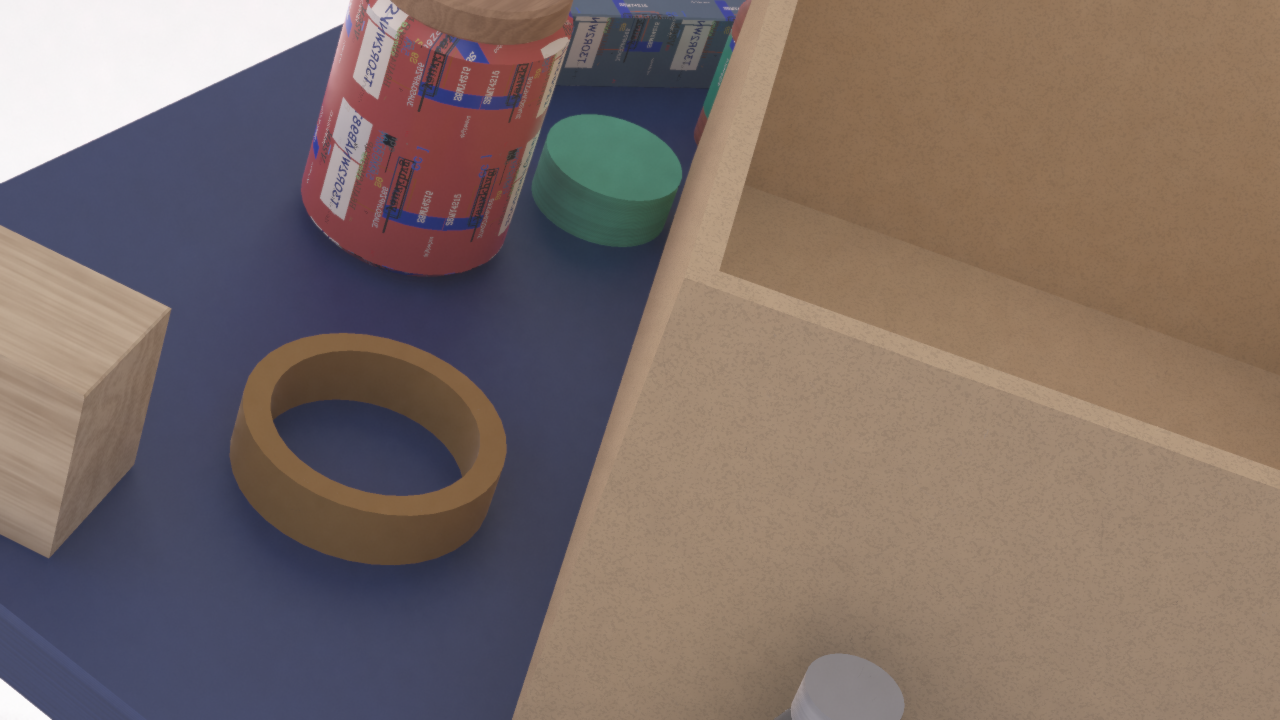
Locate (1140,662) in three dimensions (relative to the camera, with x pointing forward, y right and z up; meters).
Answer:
(0.822, 0.147, -0.089)

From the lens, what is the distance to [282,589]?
3.121 ft

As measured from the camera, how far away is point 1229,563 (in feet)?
2.61

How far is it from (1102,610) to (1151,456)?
0.06 metres

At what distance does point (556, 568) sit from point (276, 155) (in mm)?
242

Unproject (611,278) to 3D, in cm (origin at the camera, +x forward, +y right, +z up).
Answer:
(114.1, -1.2, 3.3)

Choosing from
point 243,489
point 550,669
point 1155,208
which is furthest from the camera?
point 1155,208

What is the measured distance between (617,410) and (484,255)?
14.4 centimetres

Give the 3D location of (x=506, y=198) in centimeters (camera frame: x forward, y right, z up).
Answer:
(109.5, -5.2, 6.3)

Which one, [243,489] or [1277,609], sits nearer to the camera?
[1277,609]

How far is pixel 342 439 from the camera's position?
101.9 centimetres

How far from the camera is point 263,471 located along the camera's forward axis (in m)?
0.97

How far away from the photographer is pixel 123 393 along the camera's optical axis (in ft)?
3.04

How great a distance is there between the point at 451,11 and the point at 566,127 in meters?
0.15

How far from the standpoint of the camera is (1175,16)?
3.716 ft

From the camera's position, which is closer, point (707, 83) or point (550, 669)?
point (550, 669)

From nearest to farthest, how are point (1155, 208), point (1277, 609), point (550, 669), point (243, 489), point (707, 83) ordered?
point (1277, 609) < point (550, 669) < point (243, 489) < point (1155, 208) < point (707, 83)

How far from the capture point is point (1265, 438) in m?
1.18

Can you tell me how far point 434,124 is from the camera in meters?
1.05

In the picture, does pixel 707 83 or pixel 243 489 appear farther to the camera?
pixel 707 83

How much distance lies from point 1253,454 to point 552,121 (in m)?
0.33

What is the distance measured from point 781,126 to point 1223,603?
0.44 meters

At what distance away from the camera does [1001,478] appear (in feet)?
2.60
